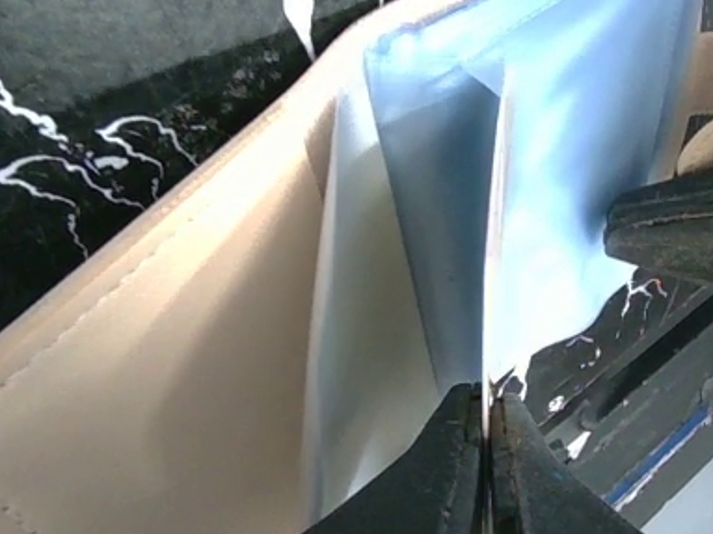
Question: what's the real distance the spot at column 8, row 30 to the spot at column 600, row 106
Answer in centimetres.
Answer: Around 10.5 centimetres.

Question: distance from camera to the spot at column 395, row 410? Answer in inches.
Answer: Around 6.7 inches.

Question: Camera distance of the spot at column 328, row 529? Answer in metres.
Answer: Around 0.085 metres.

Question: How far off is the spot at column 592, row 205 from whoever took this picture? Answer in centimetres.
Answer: Around 17.1 centimetres.

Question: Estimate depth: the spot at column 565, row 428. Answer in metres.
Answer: Around 0.255 metres.

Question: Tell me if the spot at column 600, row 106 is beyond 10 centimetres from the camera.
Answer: Yes.

